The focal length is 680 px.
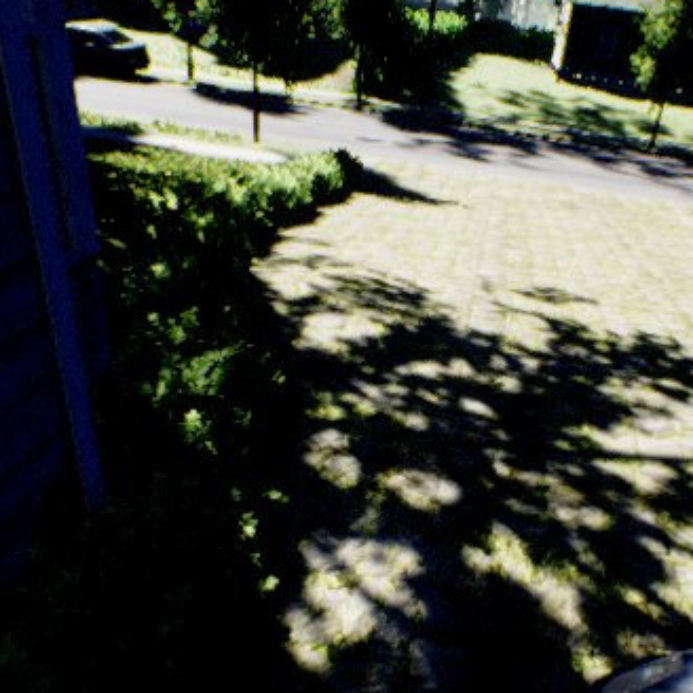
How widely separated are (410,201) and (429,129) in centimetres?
1214

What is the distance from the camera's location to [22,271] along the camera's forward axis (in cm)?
259

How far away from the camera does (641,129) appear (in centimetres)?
3153

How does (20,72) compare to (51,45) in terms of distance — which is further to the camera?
(51,45)

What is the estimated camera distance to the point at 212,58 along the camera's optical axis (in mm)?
37451

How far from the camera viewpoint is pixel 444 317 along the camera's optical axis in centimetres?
737

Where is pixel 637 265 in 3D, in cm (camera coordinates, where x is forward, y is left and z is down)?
(1111, -495, -136)

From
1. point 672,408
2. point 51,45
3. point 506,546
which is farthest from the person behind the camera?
point 672,408

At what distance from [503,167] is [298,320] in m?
15.4

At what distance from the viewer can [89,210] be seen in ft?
12.9

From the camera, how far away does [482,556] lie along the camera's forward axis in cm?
399

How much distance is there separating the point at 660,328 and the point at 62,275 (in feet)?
22.3

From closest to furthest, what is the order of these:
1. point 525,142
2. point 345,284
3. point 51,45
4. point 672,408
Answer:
point 51,45, point 672,408, point 345,284, point 525,142

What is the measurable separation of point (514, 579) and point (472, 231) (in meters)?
9.38

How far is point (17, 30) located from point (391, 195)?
1356 centimetres

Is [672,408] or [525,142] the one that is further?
[525,142]

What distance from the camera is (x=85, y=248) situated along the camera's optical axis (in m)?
3.94

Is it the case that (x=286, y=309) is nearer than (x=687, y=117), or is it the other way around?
(x=286, y=309)

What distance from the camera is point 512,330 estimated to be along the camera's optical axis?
718cm

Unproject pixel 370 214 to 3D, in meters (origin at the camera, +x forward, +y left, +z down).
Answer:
(12.94, -0.54, -2.38)

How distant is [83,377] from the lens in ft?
9.85

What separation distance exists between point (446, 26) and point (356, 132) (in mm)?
27714

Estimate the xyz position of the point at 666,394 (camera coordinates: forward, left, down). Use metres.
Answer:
(6.06, -3.05, 0.45)
